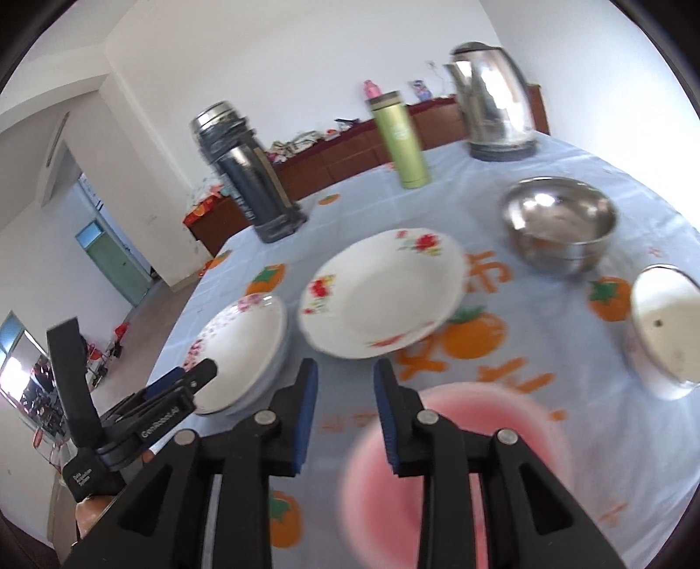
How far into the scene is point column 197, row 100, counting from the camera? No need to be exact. That's 73 in.
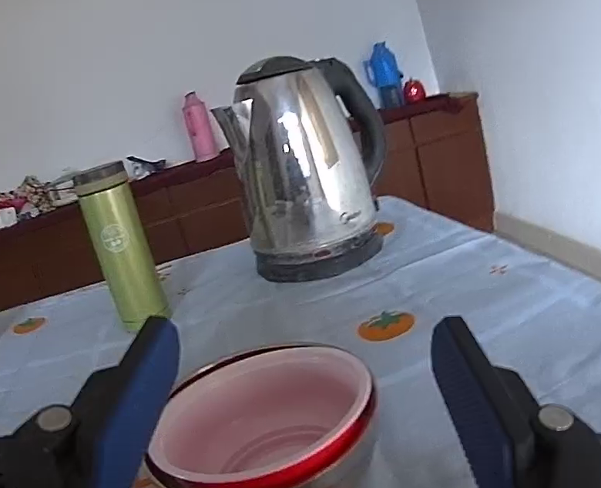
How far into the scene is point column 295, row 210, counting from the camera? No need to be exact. That's 21 in.
